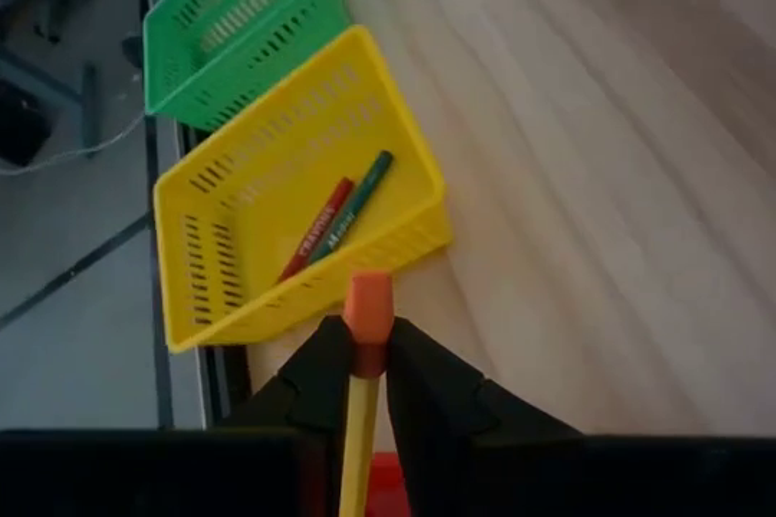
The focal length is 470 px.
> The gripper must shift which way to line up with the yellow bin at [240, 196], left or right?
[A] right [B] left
[B]
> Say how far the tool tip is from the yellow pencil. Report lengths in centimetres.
1.4 centimetres
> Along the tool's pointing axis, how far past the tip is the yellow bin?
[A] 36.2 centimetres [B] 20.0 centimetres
[B]
